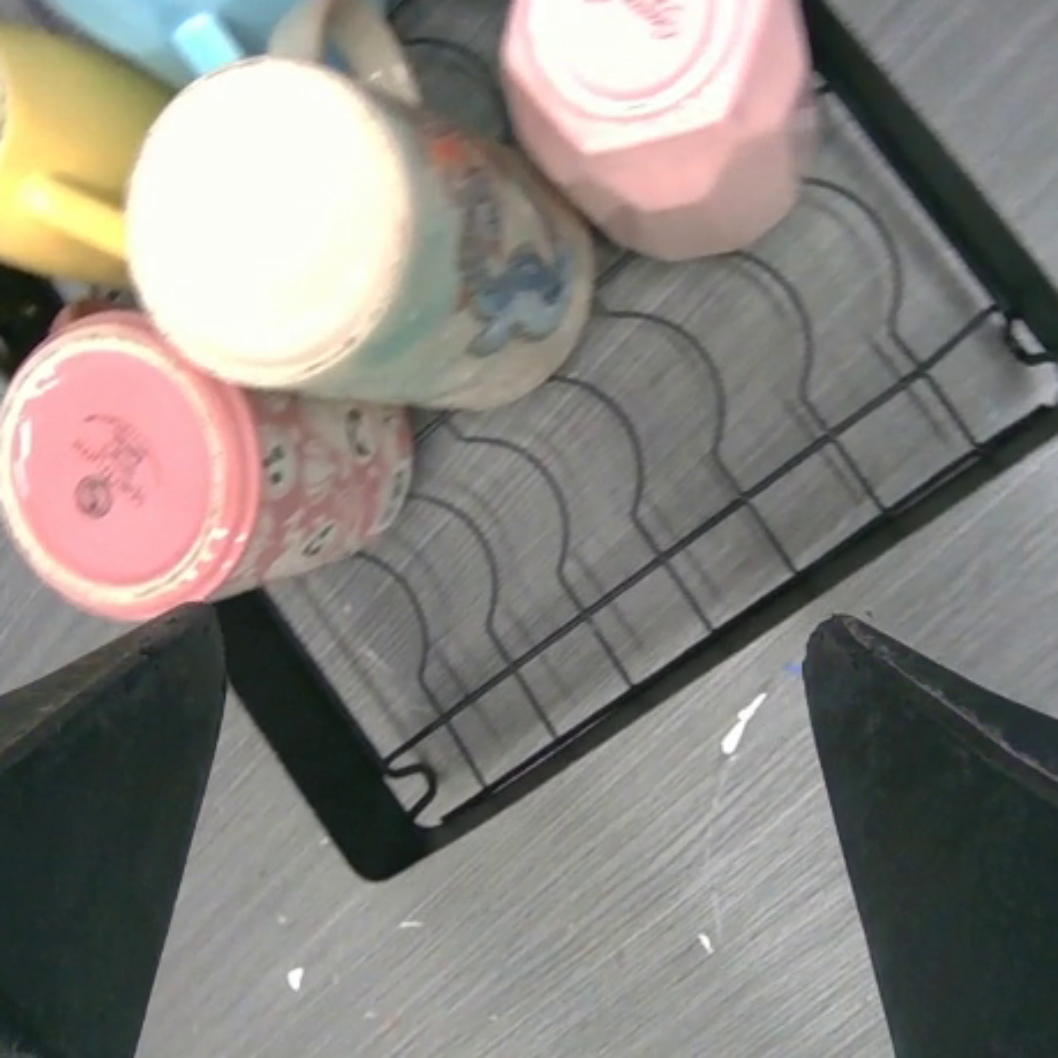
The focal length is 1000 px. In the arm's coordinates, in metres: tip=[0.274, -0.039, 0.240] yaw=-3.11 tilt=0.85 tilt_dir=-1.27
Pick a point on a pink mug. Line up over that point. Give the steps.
Pink mug: pixel (655, 42)
Where the gripper would land: (698, 530)
Gap right in the picture ≈ 0.005 m (measured parallel to the ground, though from here the point appears left of the landing spot)
Gap up in the picture ≈ 0.121 m
Picture right, in the arm's axes = (cos(yaw), sin(yaw)) = (cos(-3.11), sin(-3.11)) = (-1.000, -0.032)
Picture up, in the arm's axes = (-sin(yaw), cos(yaw)) = (0.032, -1.000)
Move = gap right × picture right + gap up × picture up = 0.005 × (-1.000, -0.032) + 0.121 × (0.032, -1.000) = (-0.001, -0.121) m
Target = tip + move = (0.274, -0.039) + (-0.001, -0.121) = (0.273, -0.160) m
Length of the move = √((-0.001)² + (-0.121)²) = 0.121 m
Lined up to begin with (within 0.02 m)? 0.121 ≥ 0.02, so no
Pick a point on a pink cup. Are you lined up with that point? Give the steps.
Pink cup: pixel (187, 487)
Where the gripper would land: (698, 530)
Gap right in the picture ≈ -0.118 m
Gap up in the picture ≈ 0.019 m
Picture right, in the arm's axes = (cos(yaw), sin(yaw)) = (cos(-3.11), sin(-3.11)) = (-1.000, -0.032)
Picture up, in the arm's axes = (-sin(yaw), cos(yaw)) = (0.032, -1.000)
Move = gap right × picture right + gap up × picture up = -0.118 × (-1.000, -0.032) + 0.019 × (0.032, -1.000) = (0.119, -0.015) m
Target = tip + move = (0.274, -0.039) + (0.119, -0.015) = (0.393, -0.054) m
Length of the move = √(0.119² + (-0.015)²) = 0.120 m
Lined up (within 0.02 m)? 0.120 ≥ 0.02, so no
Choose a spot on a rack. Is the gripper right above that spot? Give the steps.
Rack: pixel (812, 379)
Where the gripper would land: (698, 530)
Gap right in the picture ≈ 0.038 m
Gap up in the picture ≈ 0.053 m
Picture right, in the arm's axes = (cos(yaw), sin(yaw)) = (cos(-3.11), sin(-3.11)) = (-1.000, -0.032)
Picture up, in the arm's axes = (-sin(yaw), cos(yaw)) = (0.032, -1.000)
Move = gap right × picture right + gap up × picture up = 0.038 × (-1.000, -0.032) + 0.053 × (0.032, -1.000) = (-0.036, -0.054) m
Target = tip + move = (0.274, -0.039) + (-0.036, -0.054) = (0.238, -0.093) m
Length of the move = √((-0.036)² + (-0.054)²) = 0.065 m
Lined up (within 0.02 m)? 0.065 ≥ 0.02, so no
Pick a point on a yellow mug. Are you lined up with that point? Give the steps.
Yellow mug: pixel (3, 111)
Where the gripper would land: (698, 530)
Gap right in the picture ≈ -0.186 m
Gap up in the picture ≈ 0.127 m
Picture right, in the arm's axes = (cos(yaw), sin(yaw)) = (cos(-3.11), sin(-3.11)) = (-1.000, -0.032)
Picture up, in the arm's axes = (-sin(yaw), cos(yaw)) = (0.032, -1.000)
Move = gap right × picture right + gap up × picture up = -0.186 × (-1.000, -0.032) + 0.127 × (0.032, -1.000) = (0.190, -0.121) m
Target = tip + move = (0.274, -0.039) + (0.190, -0.121) = (0.464, -0.160) m
Length of the move = √(0.190² + (-0.121)²) = 0.225 m
Lined up (within 0.02 m)? 0.225 ≥ 0.02, so no
